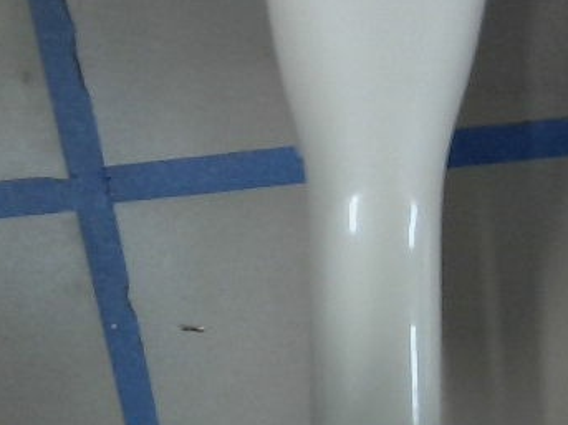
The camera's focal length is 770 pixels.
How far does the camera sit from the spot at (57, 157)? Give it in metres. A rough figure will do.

Somewhere near 0.20 m.

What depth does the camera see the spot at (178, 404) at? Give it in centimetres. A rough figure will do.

Close to 22 cm.

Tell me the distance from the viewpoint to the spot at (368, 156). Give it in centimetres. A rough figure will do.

12 cm or so.

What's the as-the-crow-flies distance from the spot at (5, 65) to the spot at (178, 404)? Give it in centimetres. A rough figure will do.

roughly 10 cm

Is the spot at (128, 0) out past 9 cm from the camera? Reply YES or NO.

YES.

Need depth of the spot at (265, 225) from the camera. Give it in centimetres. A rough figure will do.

Roughly 20 cm.

